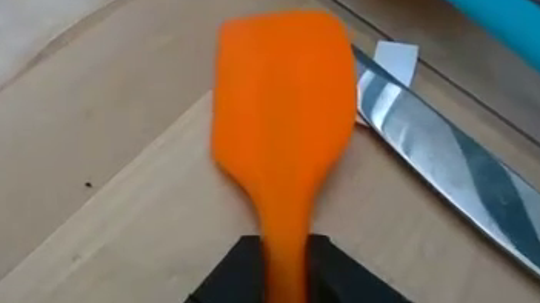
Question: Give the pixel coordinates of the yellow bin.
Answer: Yellow bin not visible

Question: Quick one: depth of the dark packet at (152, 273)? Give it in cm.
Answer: No dark packet visible

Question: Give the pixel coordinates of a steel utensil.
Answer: (506, 223)

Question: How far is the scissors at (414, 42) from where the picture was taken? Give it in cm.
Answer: Scissors not visible

